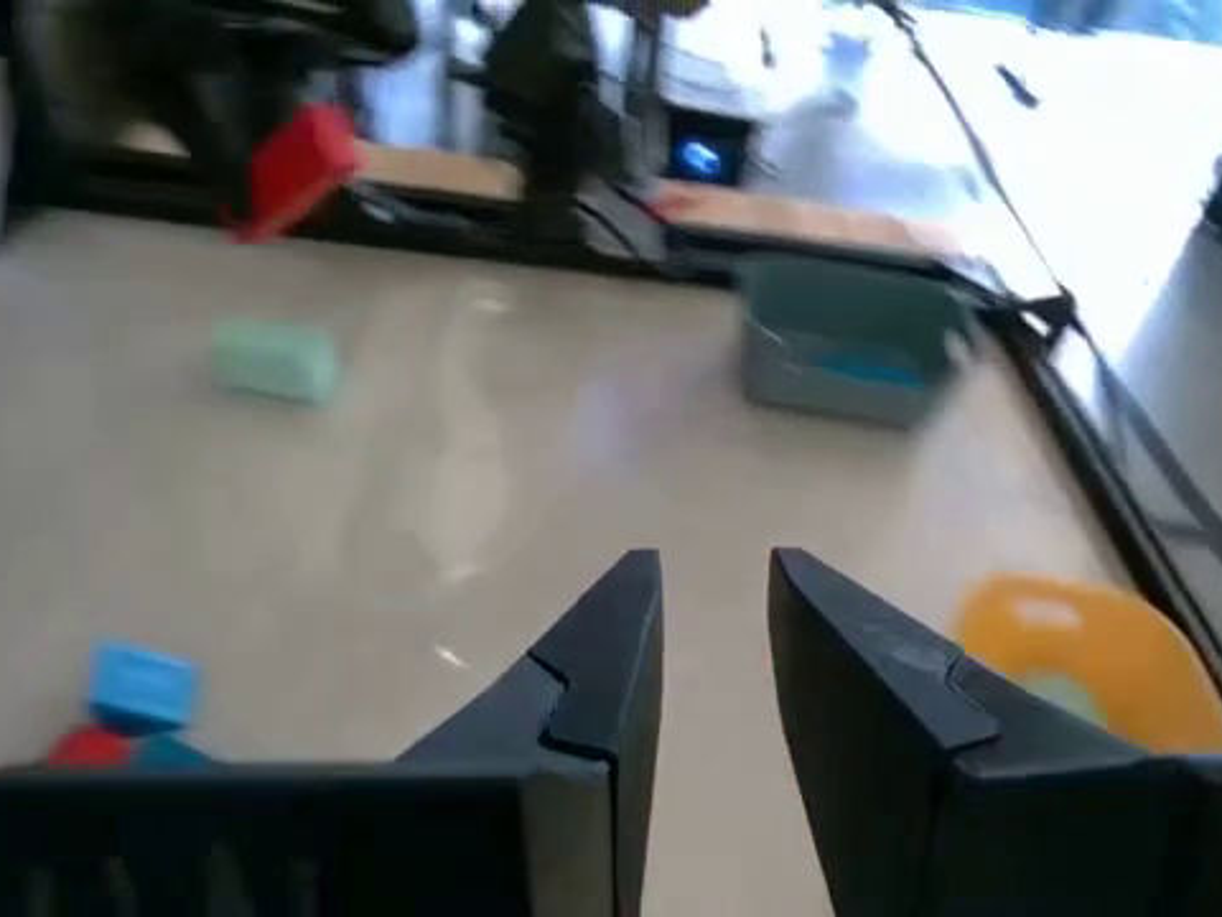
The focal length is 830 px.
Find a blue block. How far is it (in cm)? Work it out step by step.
Position in the image: (141, 686)
Edge pixels: (136, 735), (148, 652)
Apparent span = √((148 − 136)² + (735 − 652)²) = 84 px
True span ≈ 3.2 cm
Depth = focal length × true span / apparent span = 830 × 3.2 / 84 = 31.6 cm
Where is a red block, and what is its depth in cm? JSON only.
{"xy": [306, 161], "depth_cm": 31.3}
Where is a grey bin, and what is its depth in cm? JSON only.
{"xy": [854, 332], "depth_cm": 58.9}
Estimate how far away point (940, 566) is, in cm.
45.4
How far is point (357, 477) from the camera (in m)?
0.443
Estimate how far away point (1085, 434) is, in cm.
54.3
